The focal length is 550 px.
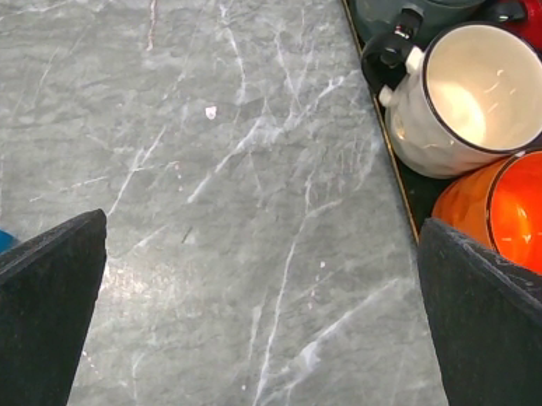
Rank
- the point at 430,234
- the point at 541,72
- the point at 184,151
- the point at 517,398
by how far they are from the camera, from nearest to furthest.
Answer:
the point at 517,398, the point at 430,234, the point at 541,72, the point at 184,151

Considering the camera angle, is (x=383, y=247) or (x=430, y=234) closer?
(x=430, y=234)

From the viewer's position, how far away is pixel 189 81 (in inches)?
15.77

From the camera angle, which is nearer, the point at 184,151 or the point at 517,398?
the point at 517,398

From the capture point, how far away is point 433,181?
1.335 ft

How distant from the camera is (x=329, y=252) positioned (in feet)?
1.272

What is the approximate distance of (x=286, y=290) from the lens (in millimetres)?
377

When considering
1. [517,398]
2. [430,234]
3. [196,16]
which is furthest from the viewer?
[196,16]

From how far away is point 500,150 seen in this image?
0.323 m

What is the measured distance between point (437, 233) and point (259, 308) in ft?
0.830

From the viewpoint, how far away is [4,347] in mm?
100

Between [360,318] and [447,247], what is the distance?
268 millimetres

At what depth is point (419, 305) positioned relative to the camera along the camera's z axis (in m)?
0.389

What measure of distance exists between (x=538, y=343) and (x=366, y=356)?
0.309m

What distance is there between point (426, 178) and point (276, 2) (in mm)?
182

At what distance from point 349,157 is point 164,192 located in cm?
13.7

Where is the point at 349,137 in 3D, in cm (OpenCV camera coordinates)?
(5.9, -4.9, 41.1)

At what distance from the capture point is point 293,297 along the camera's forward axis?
377 millimetres

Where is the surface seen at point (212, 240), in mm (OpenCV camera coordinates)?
(-40, 25, 377)

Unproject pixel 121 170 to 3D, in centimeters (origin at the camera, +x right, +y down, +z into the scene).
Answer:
(-10.3, -2.3, 37.8)

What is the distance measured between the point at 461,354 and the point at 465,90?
1.087ft

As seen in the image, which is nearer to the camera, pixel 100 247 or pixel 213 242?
pixel 100 247

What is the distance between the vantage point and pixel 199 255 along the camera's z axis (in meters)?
0.373
